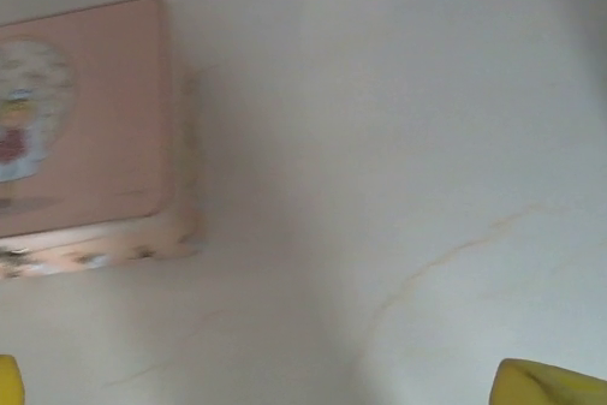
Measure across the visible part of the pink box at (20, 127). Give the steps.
Actual size ≈ 18.4 cm
Edges: (6, 25), (42, 273)
Size in pixels = √((42 − 6)² + (273 − 25)²) = 251 px
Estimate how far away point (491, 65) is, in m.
0.37
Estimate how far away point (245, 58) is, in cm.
40.9
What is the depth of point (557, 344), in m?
0.29
